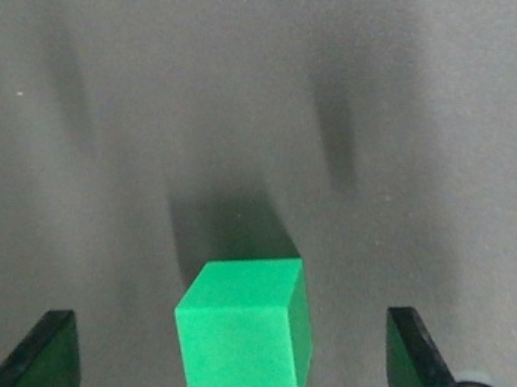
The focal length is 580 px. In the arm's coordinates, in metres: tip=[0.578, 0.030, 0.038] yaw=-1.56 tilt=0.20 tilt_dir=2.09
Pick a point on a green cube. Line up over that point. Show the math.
Green cube: at (243, 335)
Going straight down, the gripper lands at: (239, 336)
Offset right in the image ≈ 0.001 m
Offset up in the image ≈ 0.000 m
Image right, in the arm's axes = (cos(yaw), sin(yaw)) = (cos(-1.56), sin(-1.56)) = (0.011, -1.000)
Image up, in the arm's axes = (-sin(yaw), cos(yaw)) = (1.000, 0.011)
Move = offset right * image right + offset up * image up = 0.001 * (0.011, -1.000) + 0.000 * (1.000, 0.011) = (0.000, -0.001) m
New position = tip + move = (0.578, 0.030) + (0.000, -0.001) = (0.578, 0.029) m
Length of the move = sqrt(0.000^2 + (-0.001)^2) = 0.001 m
Already lined up (within 0.02 m)? 0.001 < 0.02, so yes
